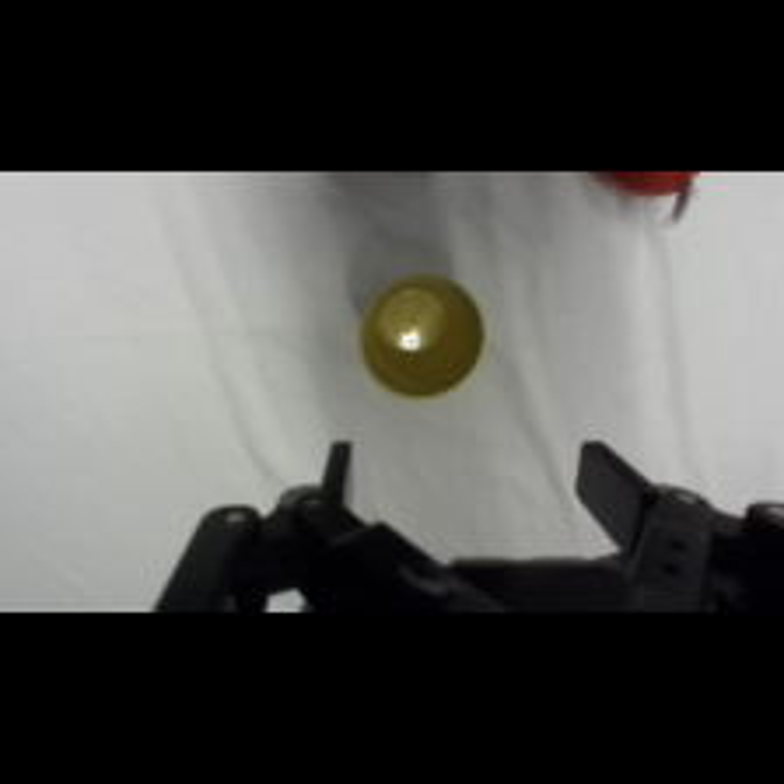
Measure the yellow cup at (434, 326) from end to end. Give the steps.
Real span ≈ 9.5 cm
Edges: (380, 380), (467, 294)
Span in the image = sqrt((467 - 380)^2 + (380 - 294)^2) = 122 px
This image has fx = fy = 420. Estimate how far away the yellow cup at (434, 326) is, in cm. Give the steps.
Depth = focal length * real span / span in the image = 420 * 9.5 / 122 = 32.7 cm
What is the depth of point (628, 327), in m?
0.345
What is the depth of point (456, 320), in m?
0.330
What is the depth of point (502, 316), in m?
0.342
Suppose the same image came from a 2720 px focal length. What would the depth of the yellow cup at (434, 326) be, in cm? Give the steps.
Depth = focal length * real span / span in the image = 2720 * 9.5 / 122 = 211.8 cm
